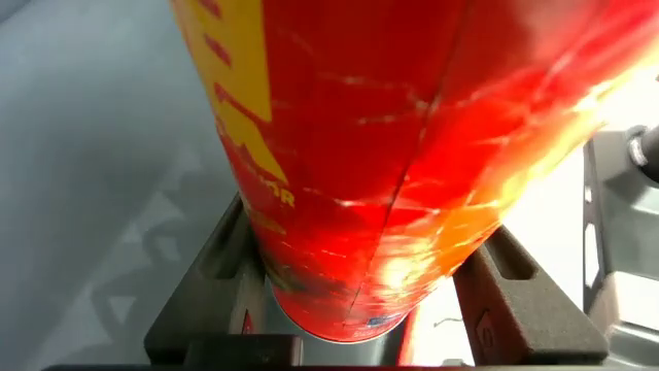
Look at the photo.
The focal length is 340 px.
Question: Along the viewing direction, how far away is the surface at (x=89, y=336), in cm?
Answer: 14.6 cm.

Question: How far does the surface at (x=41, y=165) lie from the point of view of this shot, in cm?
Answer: 18.3 cm.

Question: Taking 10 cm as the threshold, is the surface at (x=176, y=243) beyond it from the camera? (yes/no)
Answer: Yes.

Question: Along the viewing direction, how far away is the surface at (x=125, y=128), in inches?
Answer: 7.7 in.

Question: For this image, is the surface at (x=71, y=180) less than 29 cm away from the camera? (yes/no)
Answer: Yes.

